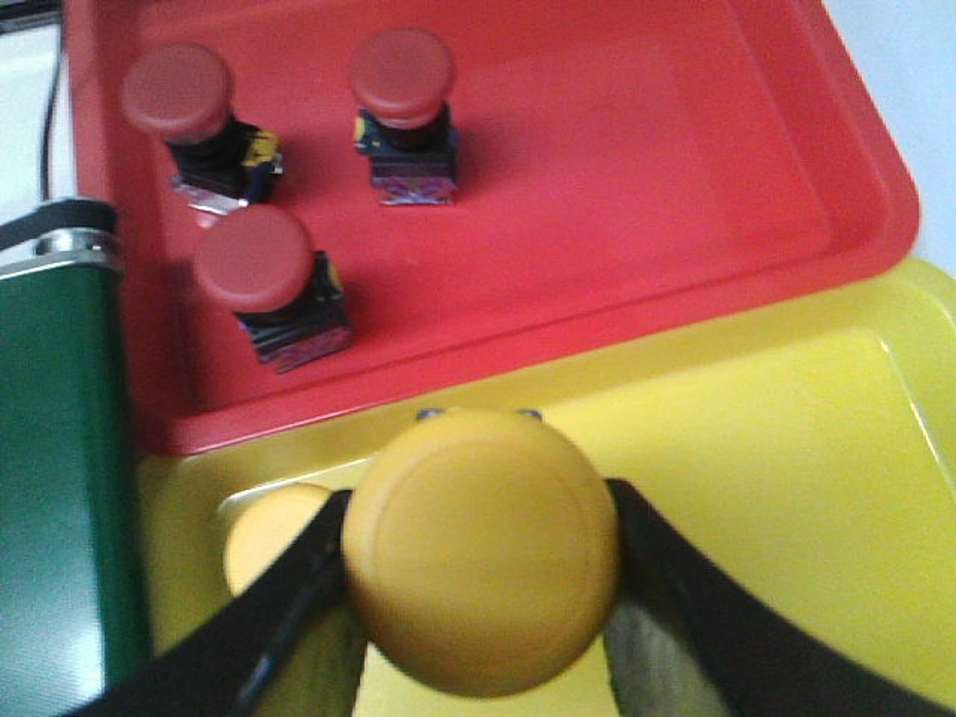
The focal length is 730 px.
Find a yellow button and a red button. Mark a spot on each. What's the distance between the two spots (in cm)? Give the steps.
Yellow button: at (480, 537), depth ≈ 9.2 cm
Red button: at (404, 67), depth ≈ 26.1 cm
Gap across the image ≈ 12.4 cm
Depth gap = 26.1 - 9.2 = 16.9 cm
Total distance = √(gap across the image² + depth gap²) = √(12.4² + 16.9²) = 21.0 cm
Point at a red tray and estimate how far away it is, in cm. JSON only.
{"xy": [678, 163], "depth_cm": 33.9}
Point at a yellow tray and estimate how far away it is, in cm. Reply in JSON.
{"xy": [784, 429], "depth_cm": 29.9}
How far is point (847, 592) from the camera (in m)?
0.28
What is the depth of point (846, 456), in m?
0.29
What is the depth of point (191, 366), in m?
0.30
